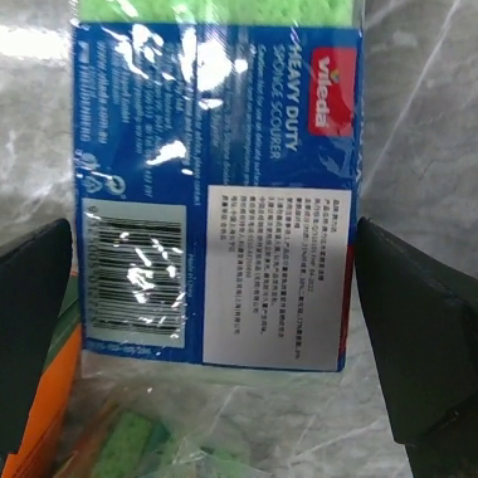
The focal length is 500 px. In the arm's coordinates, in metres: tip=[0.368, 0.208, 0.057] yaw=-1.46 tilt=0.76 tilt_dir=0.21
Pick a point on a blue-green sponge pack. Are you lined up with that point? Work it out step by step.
Blue-green sponge pack: pixel (219, 34)
Where the gripper would land if lowered straight down: (209, 234)
Error right in the image ~ 0.005 m
Error up in the image ~ 0.055 m
Image right, in the arm's axes = (cos(yaw), sin(yaw)) = (cos(-1.46), sin(-1.46)) = (0.111, -0.994)
Image up, in the arm's axes = (-sin(yaw), cos(yaw)) = (0.994, 0.111)
Move = error right * image right + error up * image up = 0.005 * (0.111, -0.994) + 0.055 * (0.994, 0.111) = (0.055, 0.001) m
New position = tip + move = (0.368, 0.208) + (0.055, 0.001) = (0.423, 0.209) m
Length of the move = sqrt(0.055**2 + 0.001**2) = 0.055 m
Lined up (within 0.02 m)? 0.055 >= 0.02, so no
